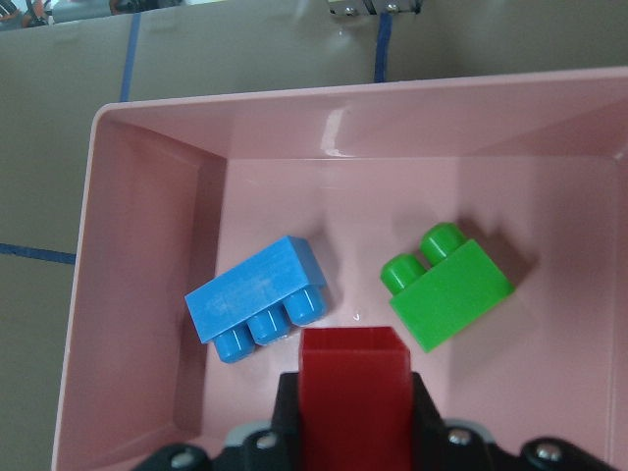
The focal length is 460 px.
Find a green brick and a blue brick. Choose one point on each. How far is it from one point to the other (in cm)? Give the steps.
Green brick: at (439, 299), depth ≈ 26.8 cm
Blue brick: at (247, 306), depth ≈ 31.7 cm
Gap across the image ≈ 12.0 cm
Depth gap = 31.7 - 26.8 = 4.9 cm
Total distance = √(gap across the image² + depth gap²) = √(12.0² + 4.9²) = 13.0 cm
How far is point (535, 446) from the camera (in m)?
0.106
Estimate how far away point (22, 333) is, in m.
0.453
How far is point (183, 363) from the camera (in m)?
0.367
